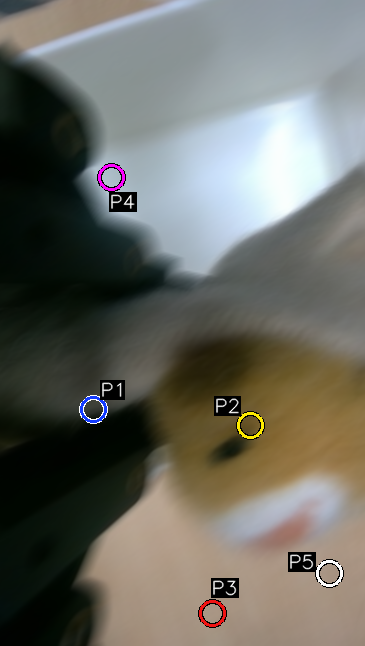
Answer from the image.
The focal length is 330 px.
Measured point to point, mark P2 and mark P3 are 35 cm apart.
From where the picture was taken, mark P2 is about 6 cm away.
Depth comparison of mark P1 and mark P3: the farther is mark P3.
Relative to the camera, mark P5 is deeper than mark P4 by 7 cm.
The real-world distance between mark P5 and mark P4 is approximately 39 cm.
